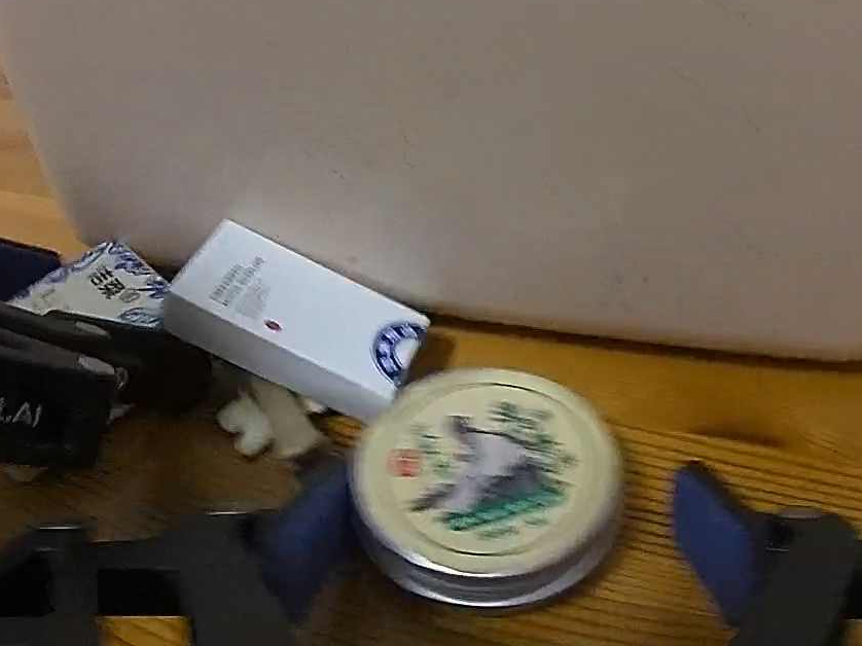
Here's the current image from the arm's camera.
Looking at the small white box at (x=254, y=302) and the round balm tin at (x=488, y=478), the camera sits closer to the round balm tin.
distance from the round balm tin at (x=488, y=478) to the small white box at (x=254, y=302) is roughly 3.0 inches
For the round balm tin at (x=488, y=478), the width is 1.8 inches.
